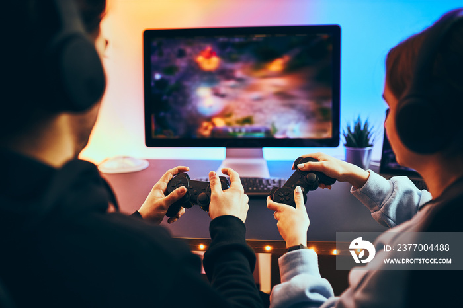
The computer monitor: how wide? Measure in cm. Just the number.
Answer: 62.5
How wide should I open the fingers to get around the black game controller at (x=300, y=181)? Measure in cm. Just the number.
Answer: 13.2
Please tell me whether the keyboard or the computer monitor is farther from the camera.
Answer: computer monitor
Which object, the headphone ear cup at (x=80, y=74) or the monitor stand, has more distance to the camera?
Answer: monitor stand
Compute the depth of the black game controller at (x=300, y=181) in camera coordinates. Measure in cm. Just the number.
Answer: 73.3
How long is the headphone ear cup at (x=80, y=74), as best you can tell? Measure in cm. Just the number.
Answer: 8.9
